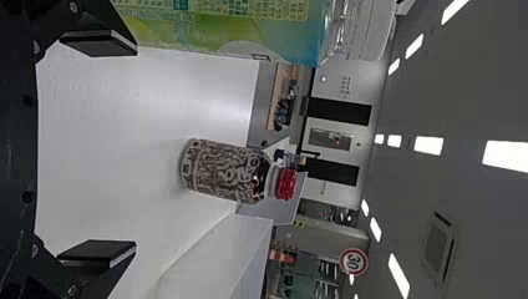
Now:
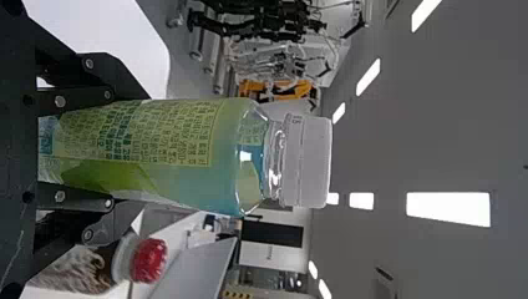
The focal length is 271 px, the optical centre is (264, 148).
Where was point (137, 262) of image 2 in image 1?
[281, 183]
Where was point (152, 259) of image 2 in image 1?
[292, 183]
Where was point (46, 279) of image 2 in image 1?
[220, 189]
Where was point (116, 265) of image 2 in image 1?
[267, 185]
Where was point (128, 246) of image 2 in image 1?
[273, 171]
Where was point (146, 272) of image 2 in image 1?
[287, 191]
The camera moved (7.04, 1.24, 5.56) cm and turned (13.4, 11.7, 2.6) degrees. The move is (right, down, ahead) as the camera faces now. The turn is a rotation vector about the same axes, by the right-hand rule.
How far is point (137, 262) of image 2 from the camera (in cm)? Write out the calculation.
In image 1: (281, 183)
Lens distortion: small
Without the rotation = (281, 183) rotated by (-13.4, -11.7, -2.6) degrees = (228, 252)
Disparity in x = 228 - 137 = 91 px
Pixels from centre = 228 - 264 = -36 px
Depth = (focal length * move right - pixels from centre * move ahead) / disparity = (271 * 7.04 - (-36) * 5.56) / 91 = (1907.84 - (-200.16)) / 91 = 2108 / 91 = 23.2 cm
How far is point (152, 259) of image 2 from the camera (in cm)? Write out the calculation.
In image 1: (292, 183)
Lens distortion: small
Without the rotation = (292, 183) rotated by (-13.4, -11.7, -2.6) degrees = (239, 251)
Disparity in x = 239 - 152 = 87 px
Pixels from centre = 239 - 264 = -25 px
Depth = (focal length * move right - pixels from centre * move ahead) / disparity = (271 * 7.04 - (-25) * 5.56) / 87 = (1907.84 - (-139)) / 87 = 2046.84 / 87 = 23.5 cm
